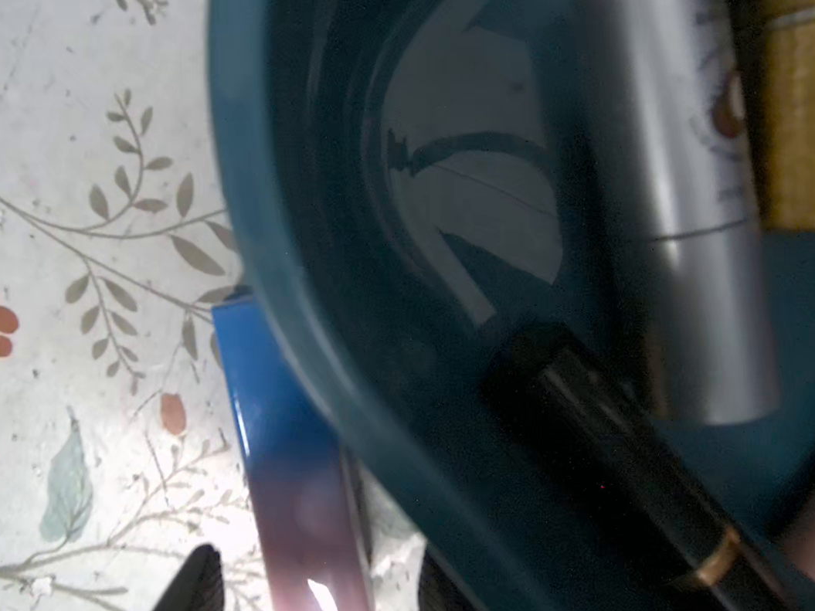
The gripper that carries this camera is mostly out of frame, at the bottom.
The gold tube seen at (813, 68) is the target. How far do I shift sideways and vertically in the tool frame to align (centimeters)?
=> Move 8.2 cm right and 7.9 cm up.
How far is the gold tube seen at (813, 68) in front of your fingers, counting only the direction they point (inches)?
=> The gold tube seen at (813, 68): 1.3 in.
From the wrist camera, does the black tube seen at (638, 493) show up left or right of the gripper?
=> Looks like right.
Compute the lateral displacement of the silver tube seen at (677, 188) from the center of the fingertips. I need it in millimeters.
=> Should be 57 mm right.
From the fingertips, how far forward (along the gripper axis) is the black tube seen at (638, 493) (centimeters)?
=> 0.7 cm along the approach axis.
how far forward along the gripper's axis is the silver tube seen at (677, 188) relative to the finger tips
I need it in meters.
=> Estimated 0.022 m.
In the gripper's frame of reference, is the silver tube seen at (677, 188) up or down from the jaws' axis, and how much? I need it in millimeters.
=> It's 62 mm up.
